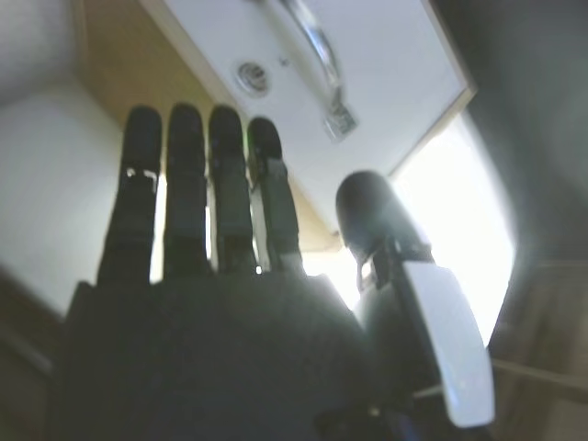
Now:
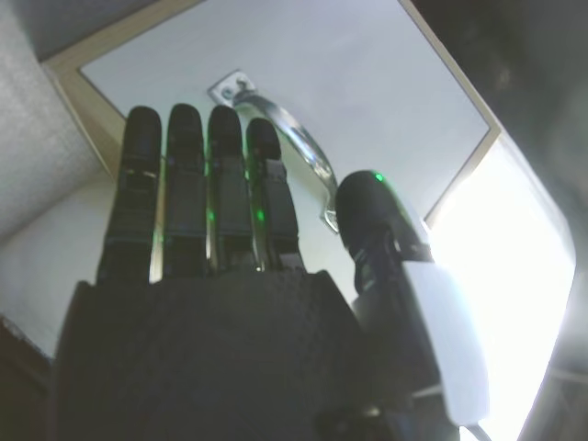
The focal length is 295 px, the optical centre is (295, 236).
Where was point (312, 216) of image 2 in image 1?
[315, 122]
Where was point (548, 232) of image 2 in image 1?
[494, 215]
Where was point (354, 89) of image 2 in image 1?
[359, 17]
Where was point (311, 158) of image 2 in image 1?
[326, 55]
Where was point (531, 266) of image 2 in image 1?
[479, 242]
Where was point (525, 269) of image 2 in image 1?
[474, 244]
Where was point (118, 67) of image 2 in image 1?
out of view
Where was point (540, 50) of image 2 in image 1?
[502, 52]
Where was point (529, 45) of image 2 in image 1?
[493, 45]
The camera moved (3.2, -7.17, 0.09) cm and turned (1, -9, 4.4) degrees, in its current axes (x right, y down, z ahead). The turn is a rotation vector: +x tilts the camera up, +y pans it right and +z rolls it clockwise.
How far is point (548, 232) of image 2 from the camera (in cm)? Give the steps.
In image 1: (494, 215)
Lens distortion: too large to triangulate
Depth ≈ 60.3 cm
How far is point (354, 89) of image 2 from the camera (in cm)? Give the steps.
In image 1: (359, 17)
Lens distortion: too large to triangulate
Depth ≈ 24.3 cm
